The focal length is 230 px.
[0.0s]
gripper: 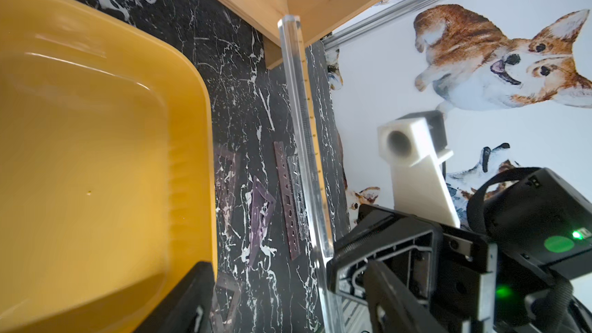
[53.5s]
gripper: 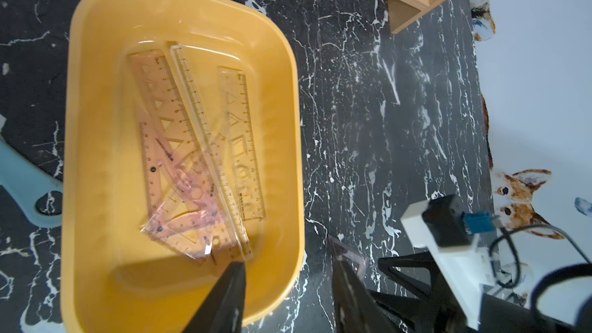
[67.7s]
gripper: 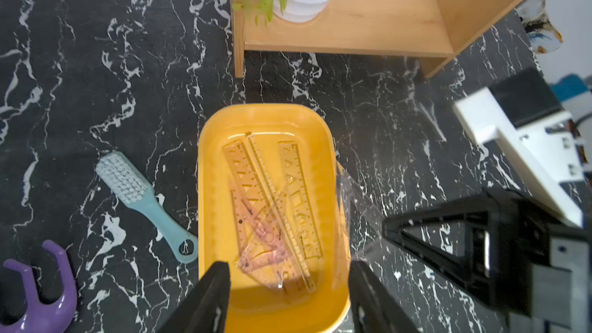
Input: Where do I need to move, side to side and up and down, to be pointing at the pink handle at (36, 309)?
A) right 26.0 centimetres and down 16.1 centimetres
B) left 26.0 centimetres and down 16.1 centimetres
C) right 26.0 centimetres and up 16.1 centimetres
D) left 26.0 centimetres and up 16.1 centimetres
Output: B
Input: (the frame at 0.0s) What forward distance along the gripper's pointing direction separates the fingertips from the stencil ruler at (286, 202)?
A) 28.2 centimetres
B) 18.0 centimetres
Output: A
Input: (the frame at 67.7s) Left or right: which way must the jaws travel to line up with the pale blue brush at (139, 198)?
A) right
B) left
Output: B
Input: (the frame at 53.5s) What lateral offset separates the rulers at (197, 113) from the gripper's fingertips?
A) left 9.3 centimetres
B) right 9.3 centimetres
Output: A
